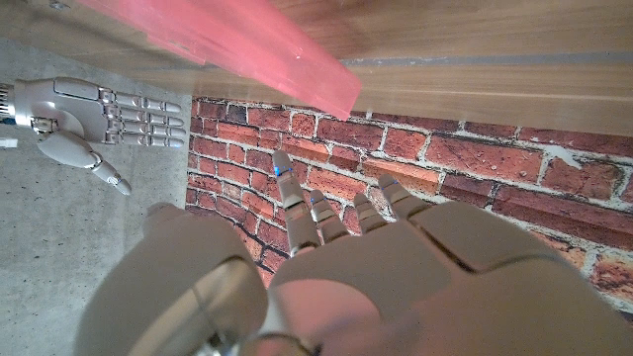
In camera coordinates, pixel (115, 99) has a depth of 36.1 cm.
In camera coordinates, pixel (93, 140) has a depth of 35.4 cm.
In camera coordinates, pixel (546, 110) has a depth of 30.4 cm.
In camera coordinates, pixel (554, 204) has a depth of 39.6 cm.
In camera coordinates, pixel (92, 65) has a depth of 70.9 cm.
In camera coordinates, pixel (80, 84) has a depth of 33.3 cm.
